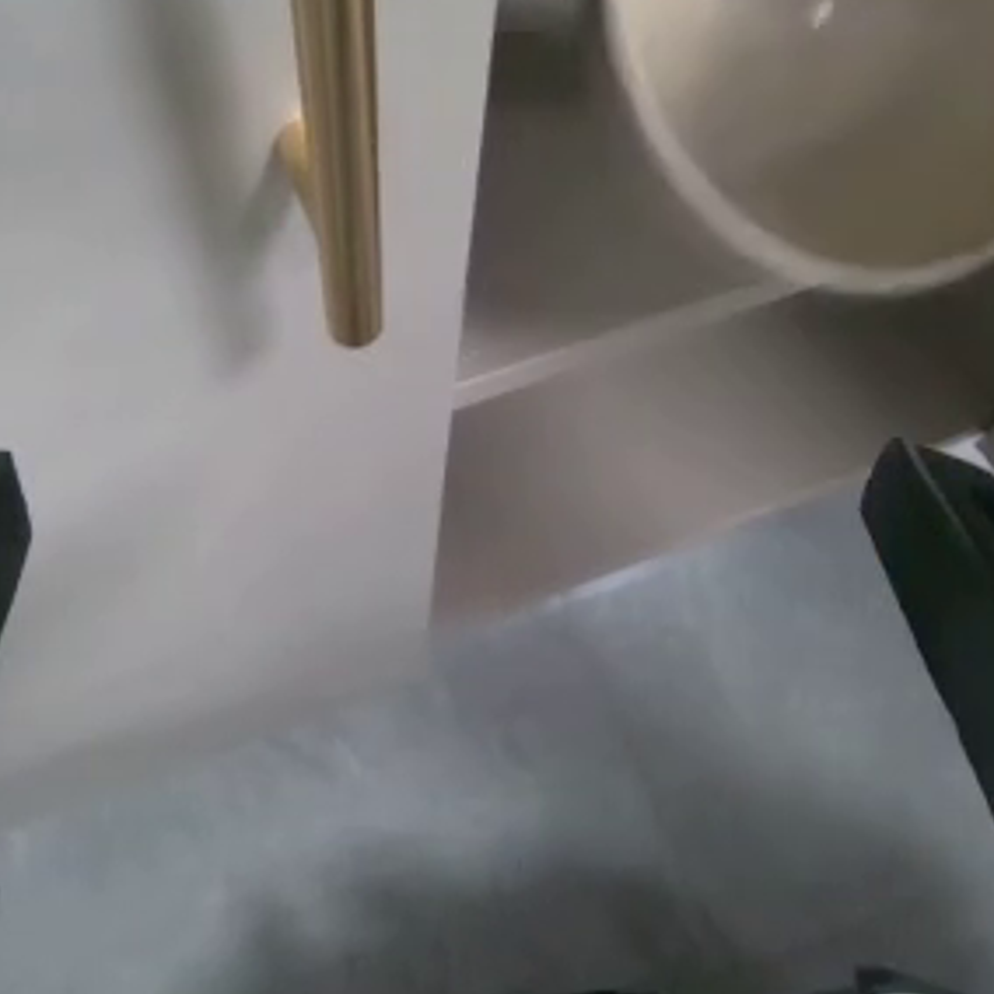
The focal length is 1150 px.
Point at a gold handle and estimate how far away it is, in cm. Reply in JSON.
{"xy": [327, 141], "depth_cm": 18.7}
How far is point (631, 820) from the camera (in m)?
0.71
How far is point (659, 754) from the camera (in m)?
0.72
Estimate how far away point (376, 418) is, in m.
0.34
